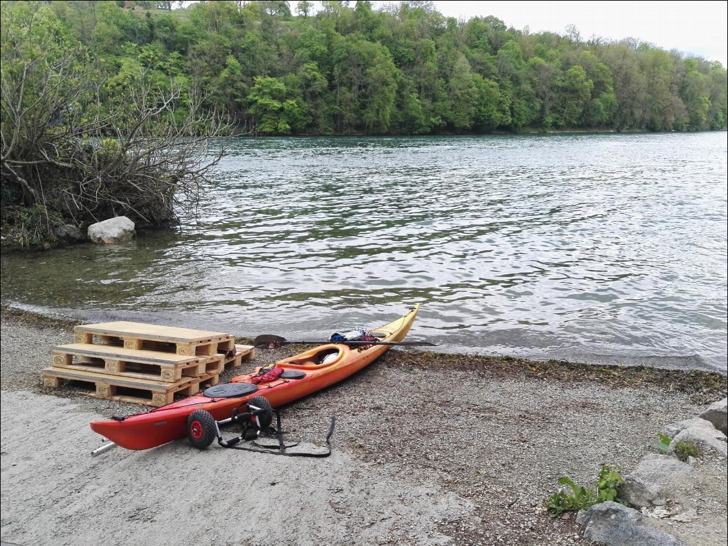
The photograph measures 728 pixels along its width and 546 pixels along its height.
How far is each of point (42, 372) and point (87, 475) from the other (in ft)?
8.92

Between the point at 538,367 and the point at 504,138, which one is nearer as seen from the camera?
the point at 538,367

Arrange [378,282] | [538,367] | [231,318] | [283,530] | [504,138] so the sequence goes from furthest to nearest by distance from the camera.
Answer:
1. [504,138]
2. [378,282]
3. [231,318]
4. [538,367]
5. [283,530]

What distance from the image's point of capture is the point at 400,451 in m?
4.92

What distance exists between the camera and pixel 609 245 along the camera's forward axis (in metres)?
15.3

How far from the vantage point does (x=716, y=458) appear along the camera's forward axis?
4.42 metres

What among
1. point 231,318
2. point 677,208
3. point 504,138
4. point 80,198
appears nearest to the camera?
point 231,318

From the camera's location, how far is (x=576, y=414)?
232 inches

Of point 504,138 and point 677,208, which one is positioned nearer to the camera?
point 677,208

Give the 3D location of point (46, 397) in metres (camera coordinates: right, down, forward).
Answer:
(-3.22, 1.26, 5.93)

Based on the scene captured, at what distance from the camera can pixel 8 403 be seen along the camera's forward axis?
18.8ft

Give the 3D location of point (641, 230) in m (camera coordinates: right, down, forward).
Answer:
(8.20, -1.26, 17.25)

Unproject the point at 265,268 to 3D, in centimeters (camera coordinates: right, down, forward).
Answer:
(-213, -10, 1255)

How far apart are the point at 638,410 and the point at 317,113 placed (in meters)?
68.9

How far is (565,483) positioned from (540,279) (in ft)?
26.5

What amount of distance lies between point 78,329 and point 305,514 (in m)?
3.83

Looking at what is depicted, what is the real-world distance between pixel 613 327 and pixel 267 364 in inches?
215

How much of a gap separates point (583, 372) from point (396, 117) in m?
70.0

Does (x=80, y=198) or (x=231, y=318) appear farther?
(x=80, y=198)

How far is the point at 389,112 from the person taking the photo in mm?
72438

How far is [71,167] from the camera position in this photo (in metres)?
13.9

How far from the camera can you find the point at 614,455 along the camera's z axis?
5000 millimetres

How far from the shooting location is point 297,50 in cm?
7894
